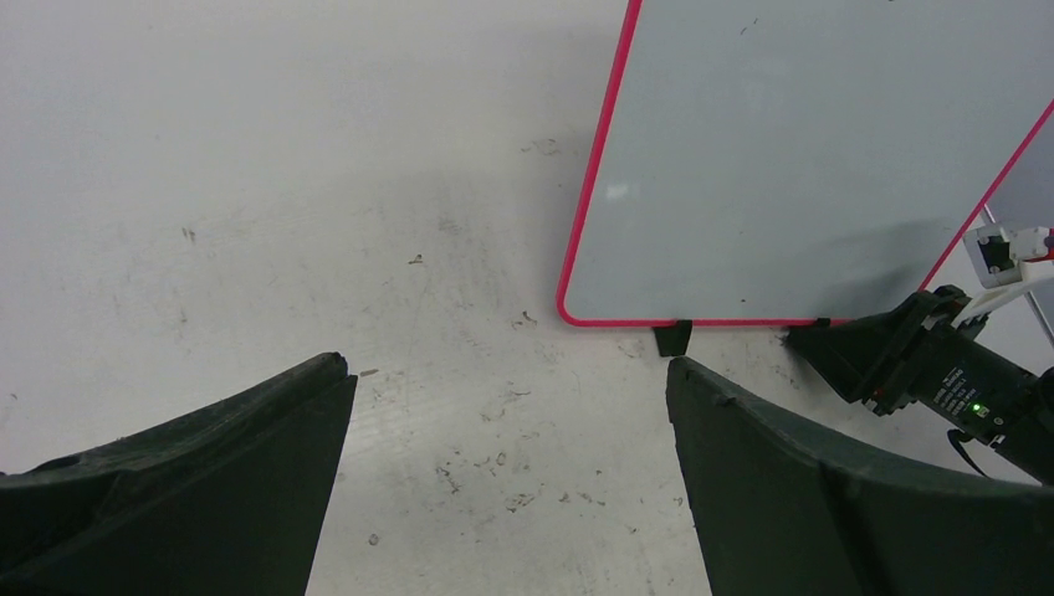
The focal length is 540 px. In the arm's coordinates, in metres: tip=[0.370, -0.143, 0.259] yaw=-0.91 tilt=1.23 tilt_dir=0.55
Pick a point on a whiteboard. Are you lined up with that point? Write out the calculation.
Whiteboard: pixel (818, 127)
Going straight down, the gripper lands at: (409, 437)
Error right in the image ≈ 0.237 m
Error up in the image ≈ 0.199 m
Image right, in the arm's axes = (cos(yaw), sin(yaw)) = (cos(-0.91), sin(-0.91)) = (0.614, -0.790)
Image up, in the arm's axes = (-sin(yaw), cos(yaw)) = (0.790, 0.614)
Move = error right × image right + error up × image up = 0.237 × (0.614, -0.790) + 0.199 × (0.790, 0.614) = (0.303, -0.065) m
Target = tip + move = (0.370, -0.143) + (0.303, -0.065) = (0.673, -0.208) m
Length of the move = √(0.303² + (-0.065)²) = 0.310 m
Lined up (within 0.02 m)? 0.310 ≥ 0.02, so no
